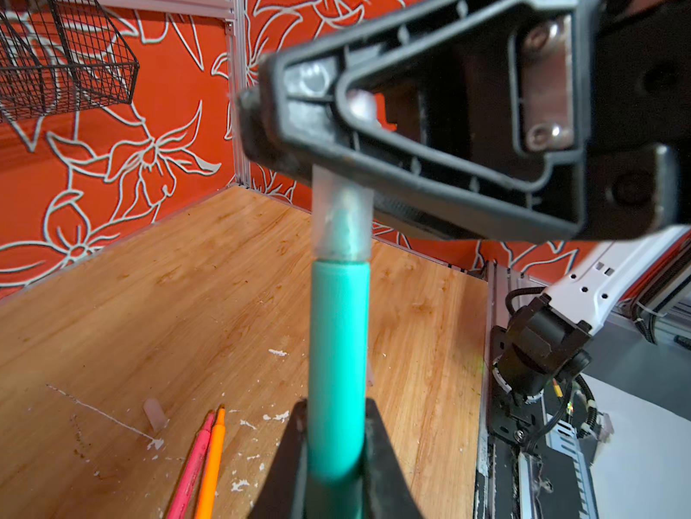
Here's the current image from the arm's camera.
Looking through the camera, the point at (166,277) is about 20.6in away.
The vector from the point at (166,277) to the point at (94,333) has a length of 5.4in.
Of the point at (94,333) and the point at (41,482), the camera is closer to the point at (41,482).
Measured from the camera, the farther of the point at (583,416) and the point at (643,486) is the point at (583,416).
The camera depth at the point at (79,127) is 18.6in.
The estimated depth of the point at (617,85) from the camera is 2.9in.
Going straight from the point at (583,416) to the point at (617,85) covers 21.0in.
As the crow flies, the point at (79,127) to the point at (643,486) is 37.9in.
